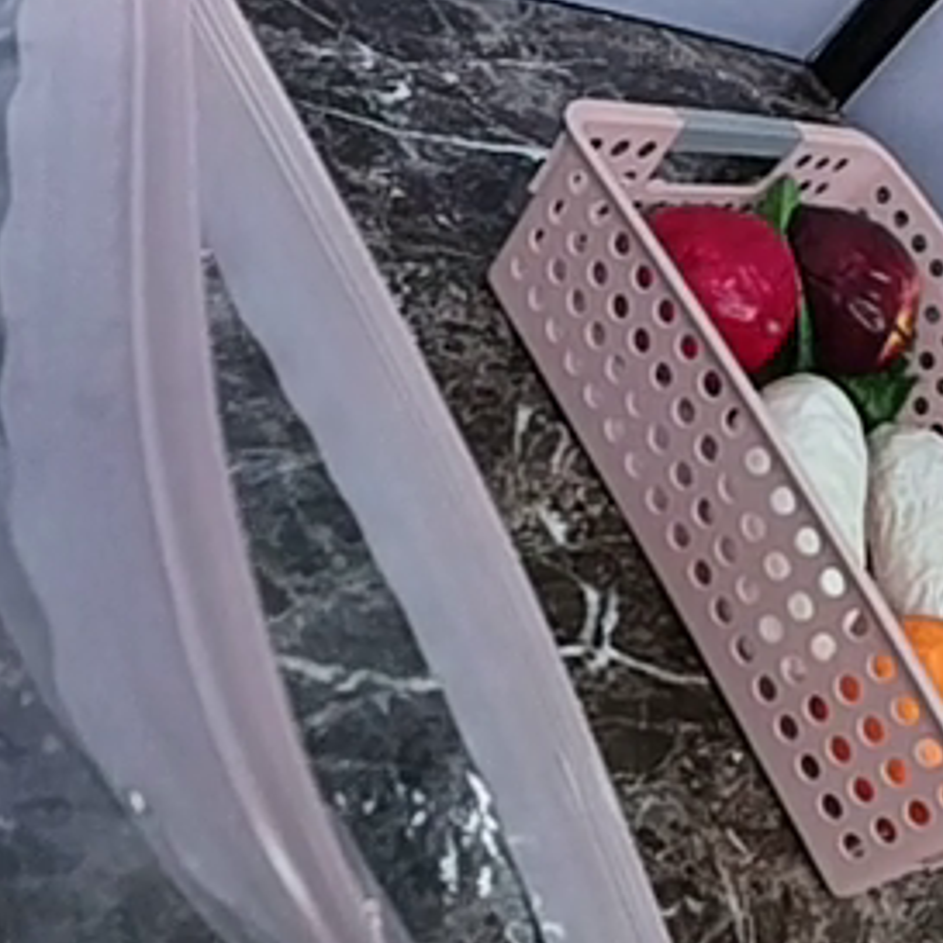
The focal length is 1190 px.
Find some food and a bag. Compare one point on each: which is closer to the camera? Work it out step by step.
Food: pixel (737, 267), depth ≈ 43.1 cm
Bag: pixel (15, 813), depth ≈ 26.6 cm
Depths: 26.6 < 43.1
Closer: bag
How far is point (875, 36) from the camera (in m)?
0.76
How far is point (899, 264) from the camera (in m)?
0.48
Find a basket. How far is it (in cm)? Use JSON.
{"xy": [882, 789], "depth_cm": 34.6}
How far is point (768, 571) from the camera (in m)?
0.37
